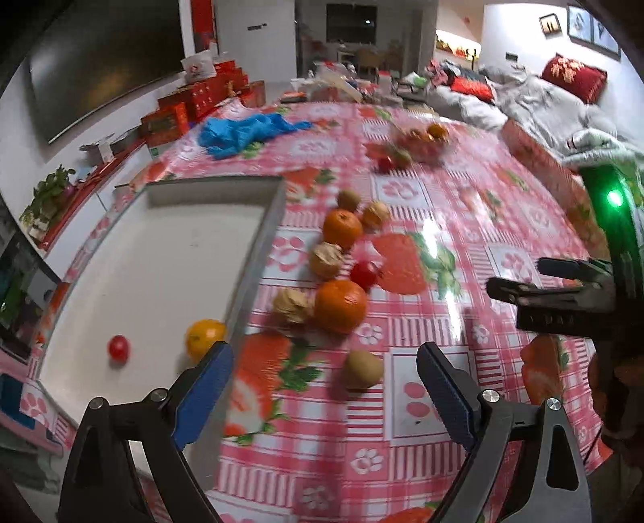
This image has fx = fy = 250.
Comparing the spot at pixel (455, 223) with the kiwi at (363, 369), the nearer to the camera is the kiwi at (363, 369).
Comparing how far the tray at (258, 246) and the spot at pixel (517, 217) are from the camera, the farther is the spot at pixel (517, 217).
Seen from the camera, the spot at pixel (251, 456) lies at a depth of 0.13 m.
